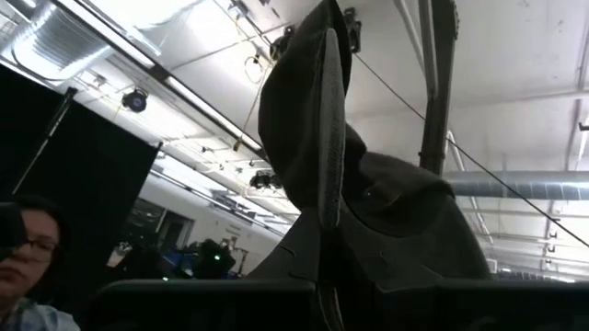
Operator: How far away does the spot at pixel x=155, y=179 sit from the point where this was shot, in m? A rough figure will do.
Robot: 4.42 m.
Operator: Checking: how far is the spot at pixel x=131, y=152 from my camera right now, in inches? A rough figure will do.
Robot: 65 in.
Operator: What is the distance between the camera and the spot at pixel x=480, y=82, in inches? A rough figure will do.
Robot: 88 in.
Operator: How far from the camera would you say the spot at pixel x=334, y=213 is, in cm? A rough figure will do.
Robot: 9 cm.
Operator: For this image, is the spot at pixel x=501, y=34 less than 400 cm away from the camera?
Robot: Yes.
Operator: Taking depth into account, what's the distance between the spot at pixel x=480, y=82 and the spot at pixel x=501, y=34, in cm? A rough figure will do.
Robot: 42 cm.
